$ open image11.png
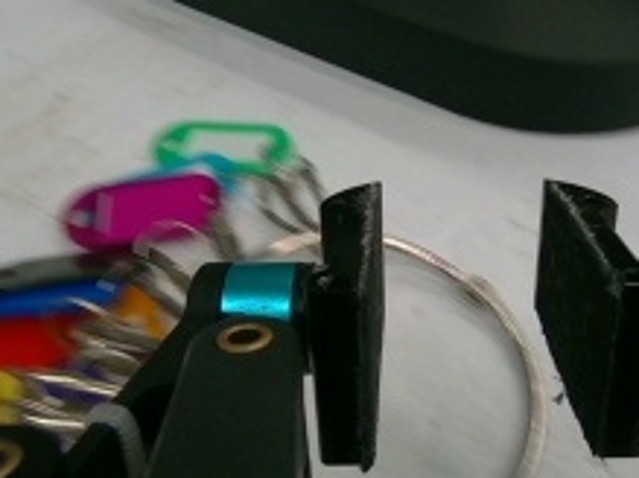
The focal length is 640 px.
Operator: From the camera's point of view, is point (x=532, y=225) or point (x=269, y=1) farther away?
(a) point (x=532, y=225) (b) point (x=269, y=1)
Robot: (b) point (x=269, y=1)
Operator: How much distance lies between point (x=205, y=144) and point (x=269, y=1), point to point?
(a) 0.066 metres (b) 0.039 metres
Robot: (a) 0.066 metres
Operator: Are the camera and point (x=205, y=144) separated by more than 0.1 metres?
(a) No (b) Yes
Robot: (b) Yes
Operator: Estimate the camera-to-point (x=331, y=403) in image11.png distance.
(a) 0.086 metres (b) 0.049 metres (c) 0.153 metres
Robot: (a) 0.086 metres
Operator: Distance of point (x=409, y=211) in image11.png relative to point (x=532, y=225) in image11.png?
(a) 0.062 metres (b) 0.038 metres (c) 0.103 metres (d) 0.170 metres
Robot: (b) 0.038 metres
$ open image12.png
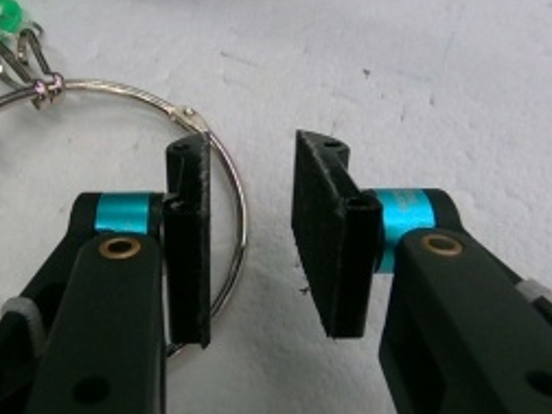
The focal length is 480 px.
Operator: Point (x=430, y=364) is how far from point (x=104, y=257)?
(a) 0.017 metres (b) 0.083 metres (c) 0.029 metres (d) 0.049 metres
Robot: (d) 0.049 metres
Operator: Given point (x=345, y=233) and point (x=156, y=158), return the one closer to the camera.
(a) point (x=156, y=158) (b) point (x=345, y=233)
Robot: (b) point (x=345, y=233)
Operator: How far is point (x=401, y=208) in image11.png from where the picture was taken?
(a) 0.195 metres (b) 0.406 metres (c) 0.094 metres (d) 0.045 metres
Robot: (a) 0.195 metres
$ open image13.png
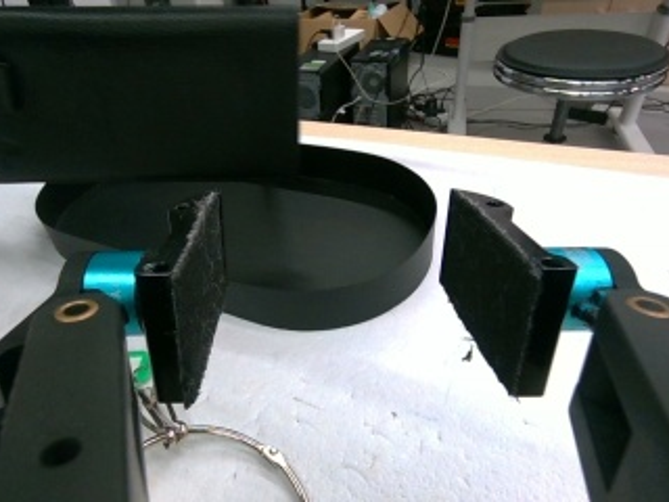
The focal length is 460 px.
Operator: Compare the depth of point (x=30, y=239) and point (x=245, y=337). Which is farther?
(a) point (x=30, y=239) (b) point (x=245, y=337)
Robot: (a) point (x=30, y=239)
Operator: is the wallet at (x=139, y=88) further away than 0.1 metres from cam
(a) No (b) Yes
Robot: (b) Yes
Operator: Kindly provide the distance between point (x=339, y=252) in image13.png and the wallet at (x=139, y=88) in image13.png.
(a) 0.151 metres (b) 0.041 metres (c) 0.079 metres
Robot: (a) 0.151 metres
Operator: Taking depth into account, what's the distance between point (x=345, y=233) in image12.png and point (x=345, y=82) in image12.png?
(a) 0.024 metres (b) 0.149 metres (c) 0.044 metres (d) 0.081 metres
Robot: (d) 0.081 metres
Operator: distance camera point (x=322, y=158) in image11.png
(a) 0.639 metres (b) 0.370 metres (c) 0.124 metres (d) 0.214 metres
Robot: (d) 0.214 metres
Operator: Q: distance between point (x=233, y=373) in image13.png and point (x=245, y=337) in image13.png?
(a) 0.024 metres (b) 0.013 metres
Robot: (a) 0.024 metres
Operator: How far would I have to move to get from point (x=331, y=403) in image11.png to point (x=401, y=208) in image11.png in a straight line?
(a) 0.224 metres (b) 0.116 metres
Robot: (b) 0.116 metres
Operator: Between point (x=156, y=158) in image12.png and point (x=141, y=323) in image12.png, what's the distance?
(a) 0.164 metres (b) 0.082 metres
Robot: (b) 0.082 metres
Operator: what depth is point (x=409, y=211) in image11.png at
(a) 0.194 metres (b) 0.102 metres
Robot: (a) 0.194 metres
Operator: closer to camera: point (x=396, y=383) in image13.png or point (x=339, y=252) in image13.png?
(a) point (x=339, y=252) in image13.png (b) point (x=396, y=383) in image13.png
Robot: (b) point (x=396, y=383) in image13.png
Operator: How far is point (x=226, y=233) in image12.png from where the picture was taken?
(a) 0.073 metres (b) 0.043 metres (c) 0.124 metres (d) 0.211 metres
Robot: (c) 0.124 metres
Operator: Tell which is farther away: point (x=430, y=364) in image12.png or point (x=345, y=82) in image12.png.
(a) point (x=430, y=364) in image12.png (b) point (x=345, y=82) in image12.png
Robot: (b) point (x=345, y=82) in image12.png
